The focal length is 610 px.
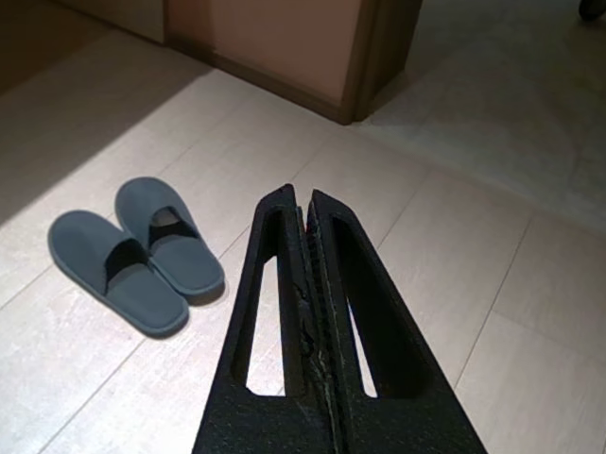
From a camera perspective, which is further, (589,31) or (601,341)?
(589,31)

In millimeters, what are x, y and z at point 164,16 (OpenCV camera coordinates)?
(-306, -464, 1311)

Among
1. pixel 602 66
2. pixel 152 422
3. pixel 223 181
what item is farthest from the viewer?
pixel 602 66

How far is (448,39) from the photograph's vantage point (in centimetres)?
156.8

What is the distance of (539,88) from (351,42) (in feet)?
1.852

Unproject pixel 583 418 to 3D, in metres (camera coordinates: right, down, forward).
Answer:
(0.386, 0.266, 0.867)

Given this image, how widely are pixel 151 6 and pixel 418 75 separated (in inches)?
24.49

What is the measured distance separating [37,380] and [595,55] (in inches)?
60.04

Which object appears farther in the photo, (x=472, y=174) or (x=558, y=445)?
(x=472, y=174)

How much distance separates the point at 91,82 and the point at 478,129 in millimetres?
818

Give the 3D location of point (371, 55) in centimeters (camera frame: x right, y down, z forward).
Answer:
(12.5, -32.8, 116.6)

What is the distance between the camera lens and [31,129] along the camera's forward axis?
1.108 metres

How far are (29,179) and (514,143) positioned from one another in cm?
95.5

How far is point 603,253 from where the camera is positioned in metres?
1.099

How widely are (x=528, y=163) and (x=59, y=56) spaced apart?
3.320ft

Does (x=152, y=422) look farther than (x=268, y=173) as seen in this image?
No

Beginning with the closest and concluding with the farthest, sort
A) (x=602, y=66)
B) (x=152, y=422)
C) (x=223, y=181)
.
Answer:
(x=152, y=422), (x=223, y=181), (x=602, y=66)

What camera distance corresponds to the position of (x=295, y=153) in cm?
117.1

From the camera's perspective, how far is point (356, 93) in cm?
121.2

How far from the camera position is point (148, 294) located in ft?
2.894

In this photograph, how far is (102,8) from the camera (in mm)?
1370

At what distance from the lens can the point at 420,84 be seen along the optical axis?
1401 mm

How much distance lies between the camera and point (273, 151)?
1.166 m
